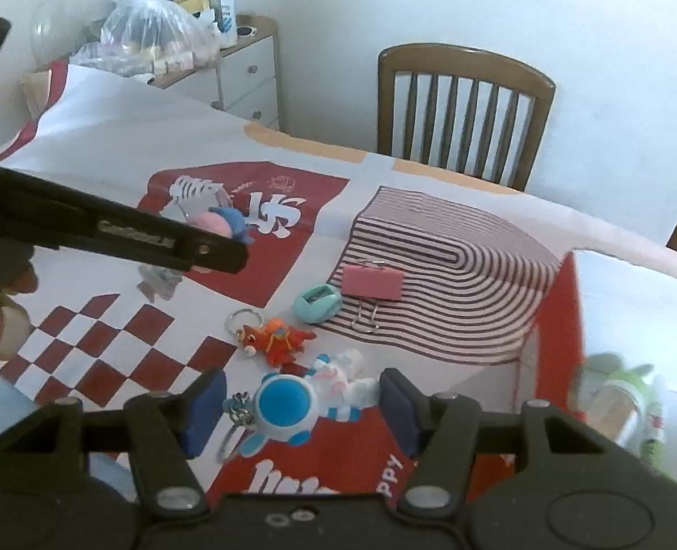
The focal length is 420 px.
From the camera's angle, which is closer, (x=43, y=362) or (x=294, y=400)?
(x=294, y=400)

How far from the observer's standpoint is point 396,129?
42.68 inches

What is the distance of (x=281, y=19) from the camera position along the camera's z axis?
101.1 cm

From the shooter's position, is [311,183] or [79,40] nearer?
[311,183]

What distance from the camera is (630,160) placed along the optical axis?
0.921 metres

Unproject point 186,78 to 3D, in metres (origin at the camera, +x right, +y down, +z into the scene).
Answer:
(-0.301, -0.401, 0.748)

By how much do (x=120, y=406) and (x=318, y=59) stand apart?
42.03 inches

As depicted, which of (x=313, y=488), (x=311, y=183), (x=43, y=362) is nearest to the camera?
(x=313, y=488)

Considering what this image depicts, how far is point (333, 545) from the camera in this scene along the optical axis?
1.87 inches

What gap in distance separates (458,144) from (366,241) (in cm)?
82.1

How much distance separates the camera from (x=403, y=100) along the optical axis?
102.3cm

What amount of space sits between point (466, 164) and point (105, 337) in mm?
1037

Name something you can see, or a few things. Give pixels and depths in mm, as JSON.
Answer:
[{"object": "blue-and-white astronaut keychain", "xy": [297, 404], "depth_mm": 129}]

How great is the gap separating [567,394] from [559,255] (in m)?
0.251

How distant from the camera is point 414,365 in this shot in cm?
30.0

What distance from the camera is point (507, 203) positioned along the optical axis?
45.9 cm

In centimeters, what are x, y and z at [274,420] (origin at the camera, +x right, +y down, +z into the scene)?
(-2.0, 4.6, 12.7)

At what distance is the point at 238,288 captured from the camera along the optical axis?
1.161ft
